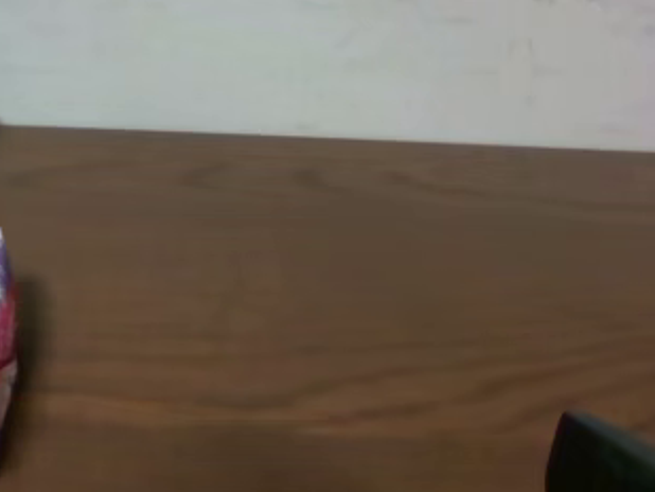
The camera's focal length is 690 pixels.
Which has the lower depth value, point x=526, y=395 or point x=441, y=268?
point x=526, y=395
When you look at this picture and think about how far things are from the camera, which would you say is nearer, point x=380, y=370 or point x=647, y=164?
point x=380, y=370
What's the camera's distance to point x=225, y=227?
46.9 centimeters
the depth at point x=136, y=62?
56.3 centimeters
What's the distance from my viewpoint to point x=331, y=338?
38.5 centimeters
